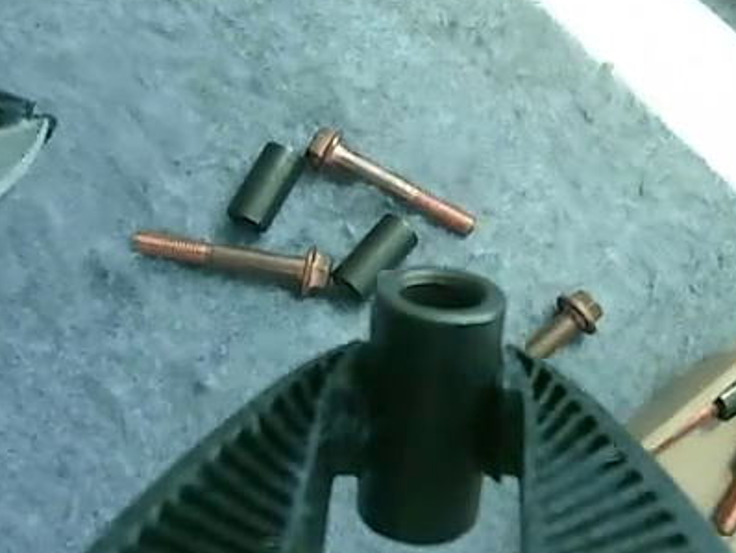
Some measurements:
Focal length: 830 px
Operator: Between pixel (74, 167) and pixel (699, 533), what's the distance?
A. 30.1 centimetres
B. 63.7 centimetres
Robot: A
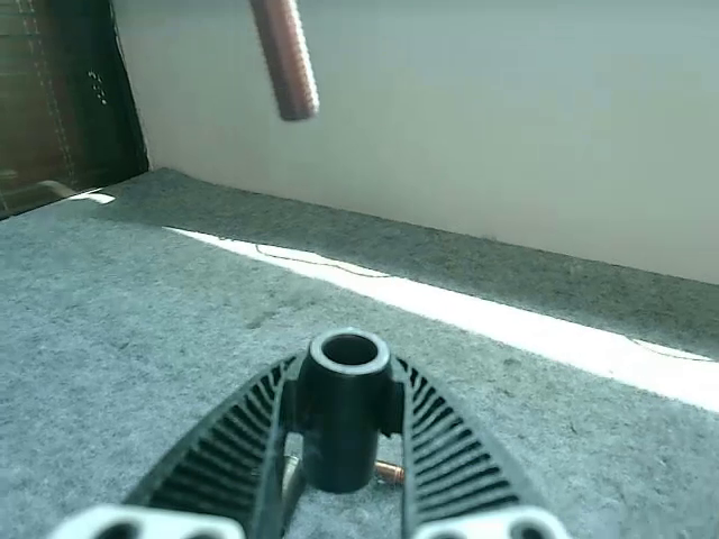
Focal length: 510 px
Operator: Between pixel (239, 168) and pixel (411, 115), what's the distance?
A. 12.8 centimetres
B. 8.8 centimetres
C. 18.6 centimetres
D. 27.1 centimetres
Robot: D
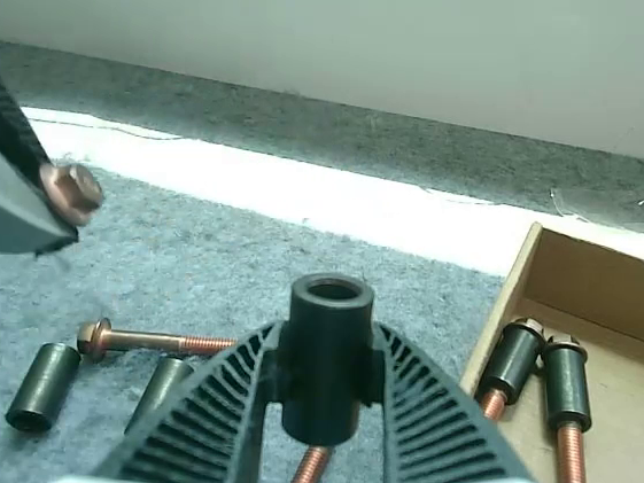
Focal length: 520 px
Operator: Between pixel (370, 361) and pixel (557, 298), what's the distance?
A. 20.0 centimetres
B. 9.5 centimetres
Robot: A
